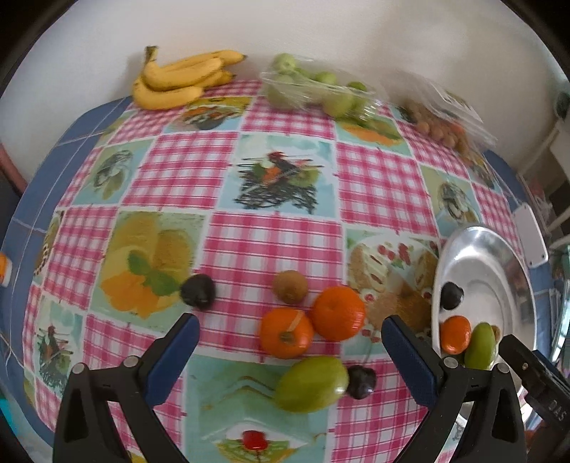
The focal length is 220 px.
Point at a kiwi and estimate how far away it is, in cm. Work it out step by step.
Position in the image: (290, 286)
Endpoints: (271, 288), (309, 288)
Apparent span = 309 − 271 = 38 px
Actual span ≈ 2.8 cm
Distance = focal length × actual span ÷ apparent span = 220 × 2.8 ÷ 38 = 16.2 cm
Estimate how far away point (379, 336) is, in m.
0.164
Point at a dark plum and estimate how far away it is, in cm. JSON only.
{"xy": [362, 382], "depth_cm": 13.0}
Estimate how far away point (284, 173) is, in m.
0.226
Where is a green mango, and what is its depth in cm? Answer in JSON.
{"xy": [311, 384], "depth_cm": 11.8}
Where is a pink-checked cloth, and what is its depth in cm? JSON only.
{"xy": [278, 249], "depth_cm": 19.0}
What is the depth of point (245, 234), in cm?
19.3
